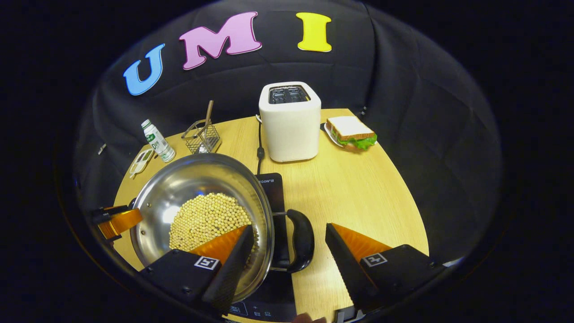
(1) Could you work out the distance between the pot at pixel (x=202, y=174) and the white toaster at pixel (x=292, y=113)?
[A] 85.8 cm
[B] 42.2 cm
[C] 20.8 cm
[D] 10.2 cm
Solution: C
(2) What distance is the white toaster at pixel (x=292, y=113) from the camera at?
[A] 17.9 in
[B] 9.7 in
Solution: B
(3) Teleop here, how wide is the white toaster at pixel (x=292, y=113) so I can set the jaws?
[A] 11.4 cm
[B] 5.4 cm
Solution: A
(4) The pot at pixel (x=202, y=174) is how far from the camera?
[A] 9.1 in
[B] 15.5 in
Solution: A
